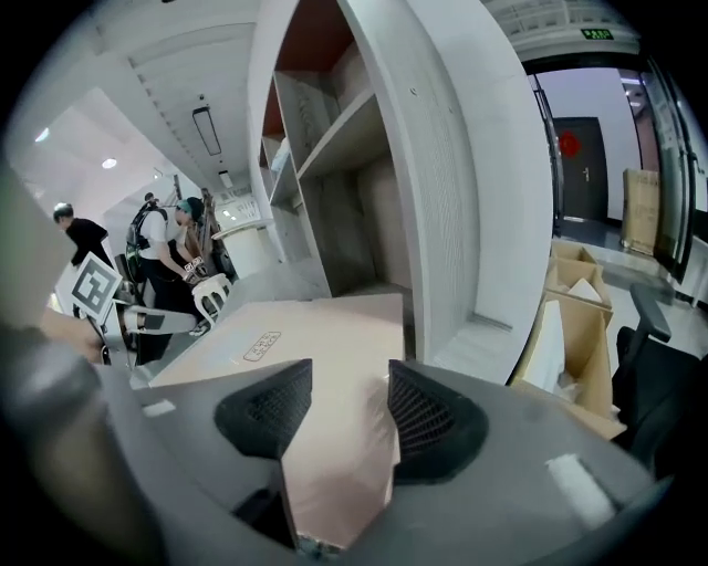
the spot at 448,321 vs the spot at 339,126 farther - The spot at 448,321
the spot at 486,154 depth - 13 centimetres
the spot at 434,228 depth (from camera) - 13 centimetres
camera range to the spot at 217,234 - 101 centimetres
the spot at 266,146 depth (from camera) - 45 centimetres
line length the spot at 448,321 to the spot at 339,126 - 25 centimetres
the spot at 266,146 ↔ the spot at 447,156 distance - 63 centimetres
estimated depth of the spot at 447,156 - 12 centimetres
